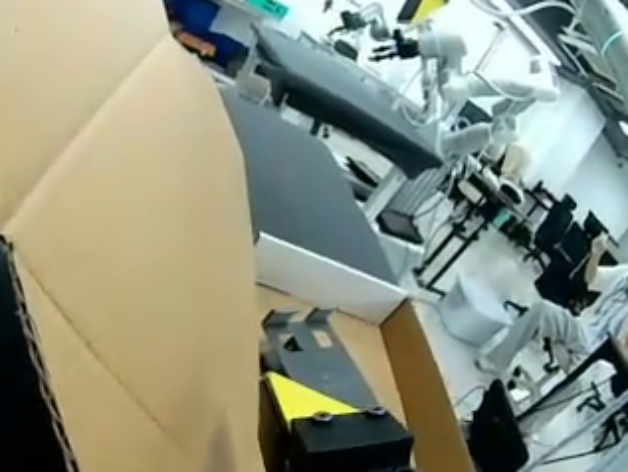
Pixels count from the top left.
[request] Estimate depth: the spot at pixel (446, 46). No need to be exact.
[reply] The camera is 1.4 m from the spot at pixel (446, 46).
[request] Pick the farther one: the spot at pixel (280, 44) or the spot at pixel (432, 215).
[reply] The farther one is the spot at pixel (432, 215).
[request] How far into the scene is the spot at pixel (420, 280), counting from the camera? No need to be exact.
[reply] 2.4 m or so.
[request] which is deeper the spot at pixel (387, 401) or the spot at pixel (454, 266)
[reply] The spot at pixel (454, 266) is farther.
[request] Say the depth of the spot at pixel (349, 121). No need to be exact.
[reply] Around 1.4 m.
